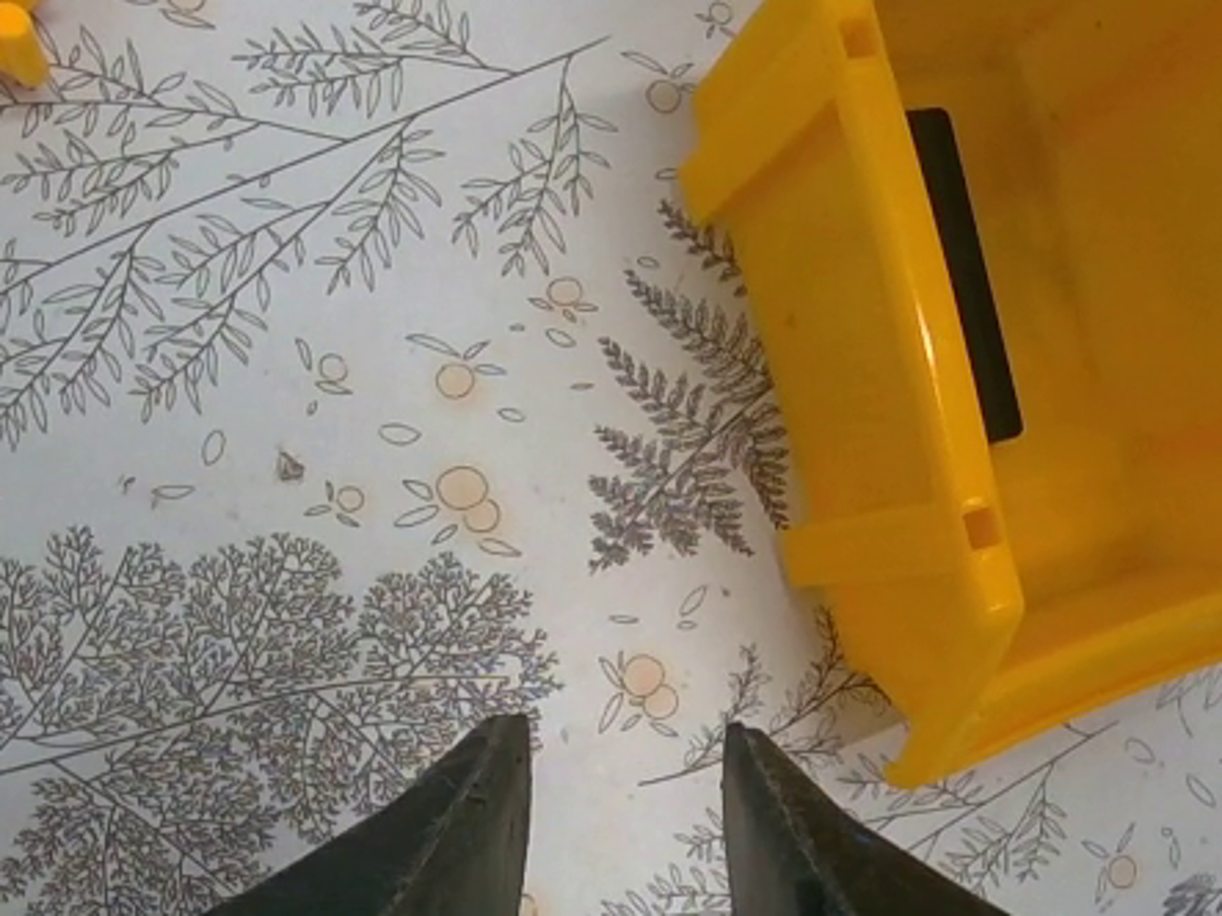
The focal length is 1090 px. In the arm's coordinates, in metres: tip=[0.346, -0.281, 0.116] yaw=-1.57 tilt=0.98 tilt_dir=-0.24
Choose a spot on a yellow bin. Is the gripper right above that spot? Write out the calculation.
Yellow bin: at (1217, 379)
Where the gripper would land: (482, 724)
Error right in the picture ≈ 0.168 m
Error up in the picture ≈ 0.083 m
Picture right, in the arm's axes = (cos(yaw), sin(yaw)) = (cos(-1.57), sin(-1.57)) = (0.001, -1.000)
Picture up, in the arm's axes = (-sin(yaw), cos(yaw)) = (1.000, 0.001)
Move = error right × picture right + error up × picture up = 0.168 × (0.001, -1.000) + 0.083 × (1.000, 0.001) = (0.083, -0.168) m
New position = tip + move = (0.346, -0.281) + (0.083, -0.168) = (0.429, -0.449) m
Length of the move = √(0.083² + (-0.168)²) = 0.187 m
Lined up (within 0.02 m)? 0.187 ≥ 0.02, so no
